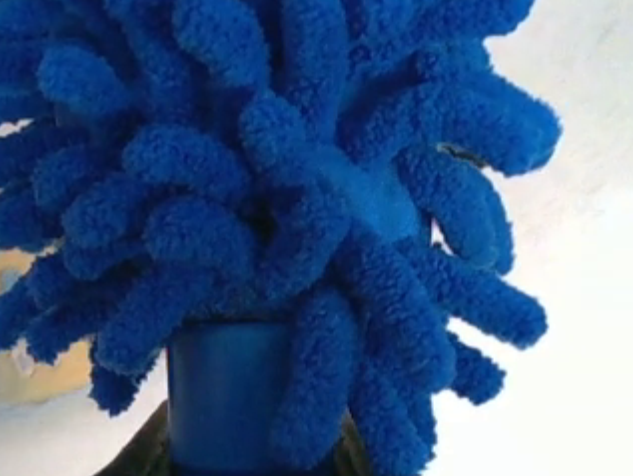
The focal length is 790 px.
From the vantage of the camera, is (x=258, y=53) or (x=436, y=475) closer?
(x=258, y=53)

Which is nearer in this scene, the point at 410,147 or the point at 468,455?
the point at 410,147

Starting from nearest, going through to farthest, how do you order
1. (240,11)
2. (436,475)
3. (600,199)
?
(240,11) → (436,475) → (600,199)

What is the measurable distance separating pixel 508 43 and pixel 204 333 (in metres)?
0.31

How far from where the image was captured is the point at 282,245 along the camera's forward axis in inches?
3.78

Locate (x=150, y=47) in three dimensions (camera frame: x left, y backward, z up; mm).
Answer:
(21, -99, 23)

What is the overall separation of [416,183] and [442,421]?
0.24m

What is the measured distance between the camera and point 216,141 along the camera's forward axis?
98 millimetres

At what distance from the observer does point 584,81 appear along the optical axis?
1.271 ft

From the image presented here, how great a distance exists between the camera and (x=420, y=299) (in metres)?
0.10

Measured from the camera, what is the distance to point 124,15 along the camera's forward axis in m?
0.10

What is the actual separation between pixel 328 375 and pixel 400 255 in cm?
1.8

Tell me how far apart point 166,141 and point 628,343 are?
1.060ft

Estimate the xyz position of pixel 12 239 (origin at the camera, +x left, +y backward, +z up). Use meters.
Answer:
(0.042, -0.107, 0.000)

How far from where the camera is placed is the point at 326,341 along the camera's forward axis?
9.9 cm

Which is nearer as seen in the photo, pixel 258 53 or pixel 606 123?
pixel 258 53

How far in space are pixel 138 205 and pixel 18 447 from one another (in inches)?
8.75

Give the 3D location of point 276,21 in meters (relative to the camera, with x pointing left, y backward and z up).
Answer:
(0.005, -0.099, 0.026)

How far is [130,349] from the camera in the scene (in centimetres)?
9.7

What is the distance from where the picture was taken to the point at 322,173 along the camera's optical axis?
0.322 feet

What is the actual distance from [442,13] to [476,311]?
1.55 inches

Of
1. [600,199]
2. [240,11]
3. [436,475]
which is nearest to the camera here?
[240,11]

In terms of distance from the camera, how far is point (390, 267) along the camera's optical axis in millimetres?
98
